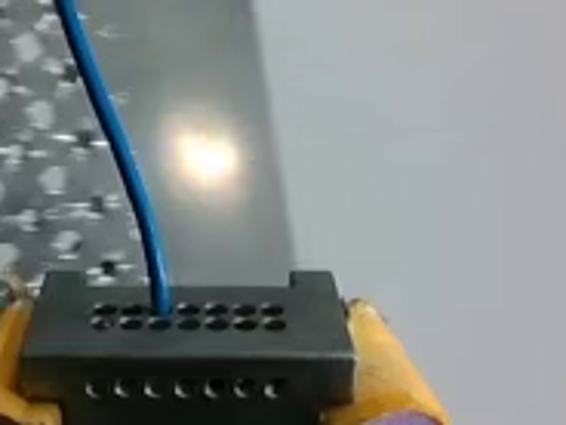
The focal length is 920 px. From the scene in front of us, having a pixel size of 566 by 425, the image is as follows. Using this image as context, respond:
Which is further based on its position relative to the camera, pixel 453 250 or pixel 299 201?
pixel 453 250

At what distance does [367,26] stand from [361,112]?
1.14 inches

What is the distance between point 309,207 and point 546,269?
0.10 m

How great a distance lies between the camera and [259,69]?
0.962ft

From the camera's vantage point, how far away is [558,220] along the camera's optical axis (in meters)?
0.36

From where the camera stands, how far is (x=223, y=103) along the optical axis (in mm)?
289

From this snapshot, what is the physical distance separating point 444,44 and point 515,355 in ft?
0.40

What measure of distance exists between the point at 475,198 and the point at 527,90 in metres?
0.04

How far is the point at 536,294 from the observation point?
0.36 meters

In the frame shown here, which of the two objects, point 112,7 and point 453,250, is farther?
point 453,250

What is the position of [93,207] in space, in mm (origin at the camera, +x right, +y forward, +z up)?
(-57, 276, 1)

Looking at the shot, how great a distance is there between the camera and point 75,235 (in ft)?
0.90

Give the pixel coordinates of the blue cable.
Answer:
(93, 78)

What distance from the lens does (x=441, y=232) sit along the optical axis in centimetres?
34.3

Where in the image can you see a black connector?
[189,349]

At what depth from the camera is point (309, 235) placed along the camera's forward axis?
1.049 ft

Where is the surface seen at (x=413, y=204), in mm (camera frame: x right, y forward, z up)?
(46, 336, 3)

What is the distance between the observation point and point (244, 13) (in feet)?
0.95

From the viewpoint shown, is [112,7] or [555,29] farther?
[555,29]
